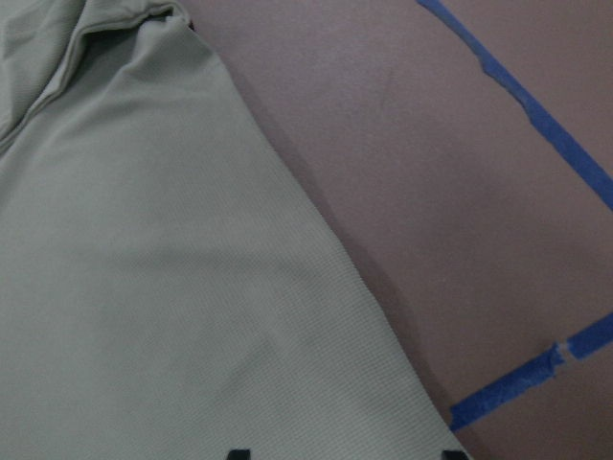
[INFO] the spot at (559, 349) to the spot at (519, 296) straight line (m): 0.027
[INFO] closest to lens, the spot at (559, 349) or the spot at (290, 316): spot at (559, 349)
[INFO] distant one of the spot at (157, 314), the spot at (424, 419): spot at (157, 314)
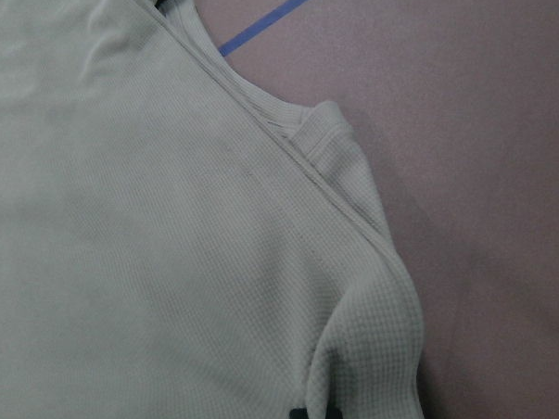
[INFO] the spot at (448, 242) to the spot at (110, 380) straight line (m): 0.196
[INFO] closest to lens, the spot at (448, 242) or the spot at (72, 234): spot at (448, 242)
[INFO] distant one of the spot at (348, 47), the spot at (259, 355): spot at (348, 47)
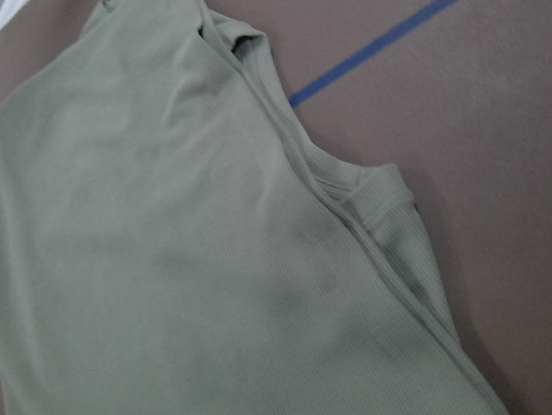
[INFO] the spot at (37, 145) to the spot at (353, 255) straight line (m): 0.372
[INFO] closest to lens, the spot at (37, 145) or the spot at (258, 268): spot at (258, 268)
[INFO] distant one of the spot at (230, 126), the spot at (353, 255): spot at (230, 126)
